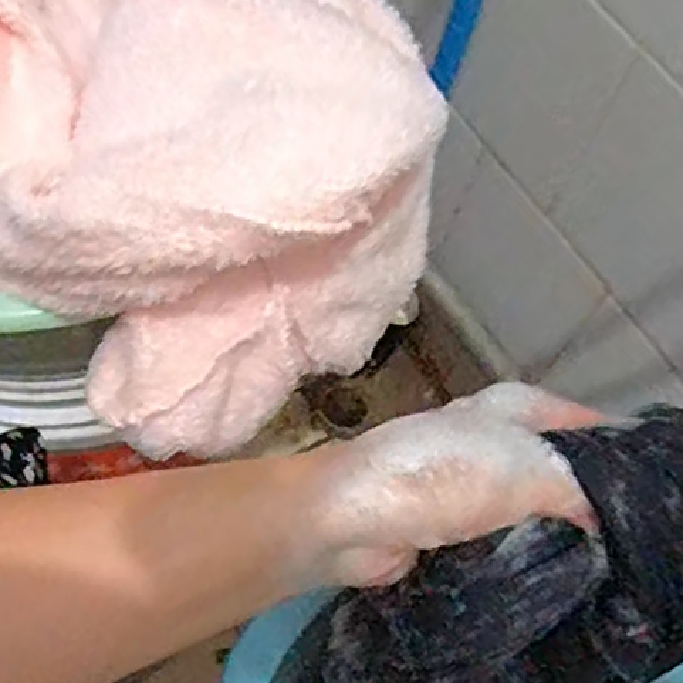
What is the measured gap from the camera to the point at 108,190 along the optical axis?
0.308m

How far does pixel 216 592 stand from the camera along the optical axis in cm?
28.7

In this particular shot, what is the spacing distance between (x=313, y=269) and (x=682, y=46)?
28.8 centimetres

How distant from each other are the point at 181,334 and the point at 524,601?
171 millimetres

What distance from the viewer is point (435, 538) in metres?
0.303

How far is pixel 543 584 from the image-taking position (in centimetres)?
31.6

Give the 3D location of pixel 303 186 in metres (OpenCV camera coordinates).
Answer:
(-0.015, -0.051, 0.308)

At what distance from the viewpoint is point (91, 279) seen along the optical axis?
330 millimetres

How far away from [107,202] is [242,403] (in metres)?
0.117

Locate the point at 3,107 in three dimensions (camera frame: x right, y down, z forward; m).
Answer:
(-0.147, -0.100, 0.371)

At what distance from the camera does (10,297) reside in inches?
14.48

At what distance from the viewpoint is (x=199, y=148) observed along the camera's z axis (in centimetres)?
30.8

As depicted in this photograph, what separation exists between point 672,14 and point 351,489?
1.232 ft

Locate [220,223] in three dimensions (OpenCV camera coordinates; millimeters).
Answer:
(-43, -39, 304)

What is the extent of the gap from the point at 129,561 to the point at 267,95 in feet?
0.565

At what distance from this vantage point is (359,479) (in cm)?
29.7

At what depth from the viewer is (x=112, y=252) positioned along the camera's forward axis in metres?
0.312
